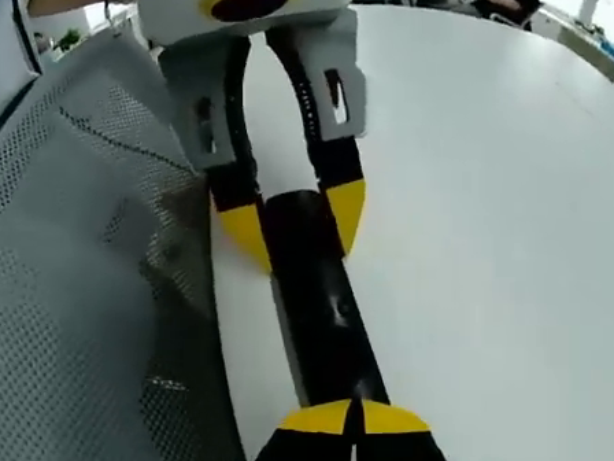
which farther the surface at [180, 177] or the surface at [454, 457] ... the surface at [180, 177]
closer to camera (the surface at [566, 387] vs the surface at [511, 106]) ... the surface at [566, 387]
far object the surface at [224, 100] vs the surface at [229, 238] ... the surface at [229, 238]
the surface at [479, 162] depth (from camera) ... 213 mm
